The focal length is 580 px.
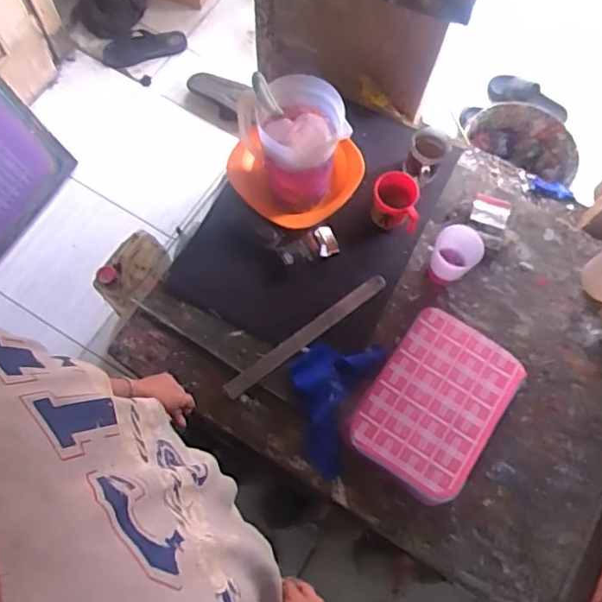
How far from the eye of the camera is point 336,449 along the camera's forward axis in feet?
3.066

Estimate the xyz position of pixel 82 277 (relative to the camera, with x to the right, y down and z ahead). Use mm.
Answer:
(-715, -76, 1884)

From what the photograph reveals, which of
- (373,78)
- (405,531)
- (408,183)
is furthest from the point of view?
(373,78)

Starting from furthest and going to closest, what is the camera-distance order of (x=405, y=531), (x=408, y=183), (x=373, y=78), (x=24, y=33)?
1. (x=24, y=33)
2. (x=373, y=78)
3. (x=408, y=183)
4. (x=405, y=531)

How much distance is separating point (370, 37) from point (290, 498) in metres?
1.016

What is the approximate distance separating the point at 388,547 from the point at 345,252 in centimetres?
86.0

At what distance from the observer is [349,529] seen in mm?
1521

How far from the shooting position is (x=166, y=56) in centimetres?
217.7

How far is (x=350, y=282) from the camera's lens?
1.024m

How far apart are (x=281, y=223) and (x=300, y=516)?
0.711 m

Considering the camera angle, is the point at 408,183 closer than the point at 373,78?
Yes

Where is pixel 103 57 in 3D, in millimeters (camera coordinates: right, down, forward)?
(-780, -960, 2272)

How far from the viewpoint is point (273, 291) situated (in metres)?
1.020

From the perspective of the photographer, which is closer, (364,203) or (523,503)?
(523,503)

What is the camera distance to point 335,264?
1.030 m

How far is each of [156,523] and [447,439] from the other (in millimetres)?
702

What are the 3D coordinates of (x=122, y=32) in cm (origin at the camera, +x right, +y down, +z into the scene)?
(-70.2, -105.4, 226.2)

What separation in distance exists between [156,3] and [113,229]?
1.083 meters

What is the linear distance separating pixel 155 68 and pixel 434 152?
1.475m

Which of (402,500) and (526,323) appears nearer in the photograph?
(402,500)

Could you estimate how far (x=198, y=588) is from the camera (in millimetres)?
303

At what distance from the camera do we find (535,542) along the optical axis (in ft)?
2.951

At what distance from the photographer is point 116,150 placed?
2260 millimetres
